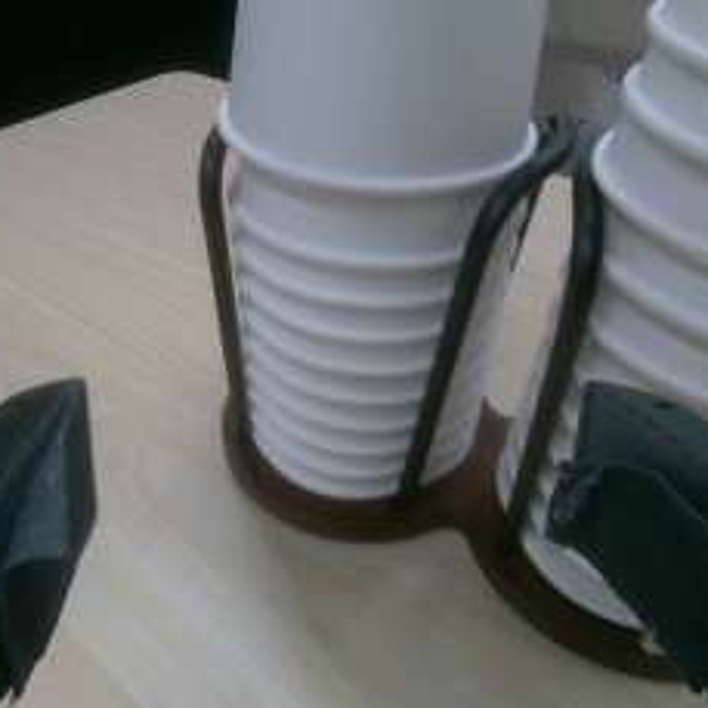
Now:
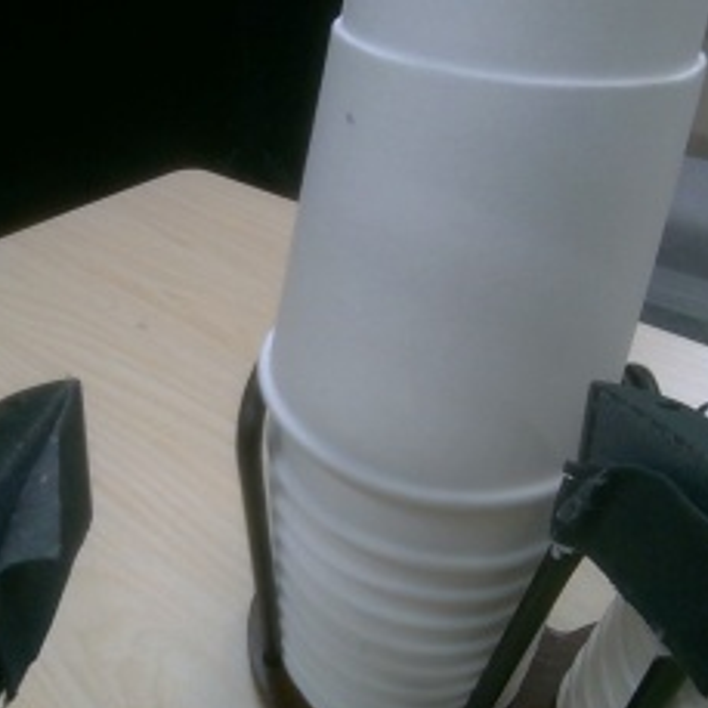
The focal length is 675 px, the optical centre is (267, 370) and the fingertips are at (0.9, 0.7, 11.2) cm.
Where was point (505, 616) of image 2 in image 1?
[428, 361]
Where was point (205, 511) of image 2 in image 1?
[184, 338]
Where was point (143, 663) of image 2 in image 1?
[129, 454]
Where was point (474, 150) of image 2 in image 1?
out of view
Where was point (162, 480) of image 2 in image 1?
[147, 319]
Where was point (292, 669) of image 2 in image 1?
[260, 443]
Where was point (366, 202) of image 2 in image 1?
out of view
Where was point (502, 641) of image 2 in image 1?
[427, 388]
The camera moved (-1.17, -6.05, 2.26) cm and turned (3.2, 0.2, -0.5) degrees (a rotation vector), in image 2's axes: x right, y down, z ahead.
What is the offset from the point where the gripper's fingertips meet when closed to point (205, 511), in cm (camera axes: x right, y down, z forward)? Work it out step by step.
Same point in image 1: (184, 338)
Lens distortion: small
With the camera's turn undone = (184, 338) rotated by (-3.2, -0.2, 0.5) degrees = (182, 375)
Disparity in y = 375 − 511 = -136 px
Pixels from centre = 375 − 370 = 5 px
Depth = (focal length × move down − pixels from centre × move ahead) ÷ disparity = (675 × (-6.05) − 5 × 2.26) ÷ (-136) = (-4083.75 − 11.3) ÷ (-136) = -4095.05 ÷ (-136) = 30.1 cm
Right of the camera = (x − centre x) × depth ÷ focal length = (205 − 267) × 30.1 ÷ 675 = -2.8 cm
Down from the camera = (y − centre y) × depth ÷ focal length = (511 − 370) × 30.1 ÷ 675 = 6.3 cm
From the fingertips = (right, down, depth) − fingertips = (-2.8, 6.3, 30.1) − (0.9, 0.7, 11.2) = (-3.7, 5.6, 18.9) cm
Between the fingers? no
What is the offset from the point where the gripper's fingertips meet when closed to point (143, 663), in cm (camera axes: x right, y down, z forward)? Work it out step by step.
Same point in image 1: (129, 454)
Lens distortion: small
With the camera's turn undone = (129, 454) rotated by (-3.2, -0.2, 0.5) degrees = (124, 491)
Disparity in y = 491 − 663 = -172 px
Pixels from centre = 491 − 370 = 121 px
Depth = (focal length × move down − pixels from centre × move ahead) ÷ disparity = (675 × (-6.05) − 121 × 2.26) ÷ (-172) = (-4083.75 − 273.46) ÷ (-172) = -4357.21 ÷ (-172) = 25.3 cm
Right of the camera = (x − centre x) × depth ÷ focal length = (143 − 267) × 25.3 ÷ 675 = -4.6 cm
Down from the camera = (y − centre y) × depth ÷ focal length = (663 − 370) × 25.3 ÷ 675 = 11.0 cm
From the fingertips = (right, down, depth) − fingertips = (-4.6, 11.0, 25.3) − (0.9, 0.7, 11.2) = (-5.5, 10.3, 14.1) cm
Between the fingers? no
